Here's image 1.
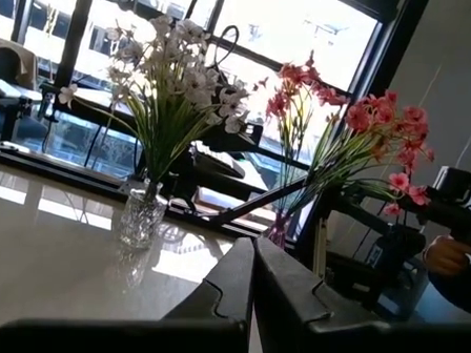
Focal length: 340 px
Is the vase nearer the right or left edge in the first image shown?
left
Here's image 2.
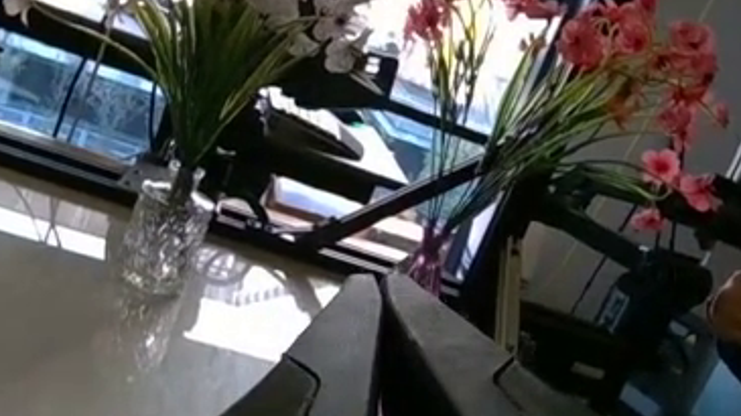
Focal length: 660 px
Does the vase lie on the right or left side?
left
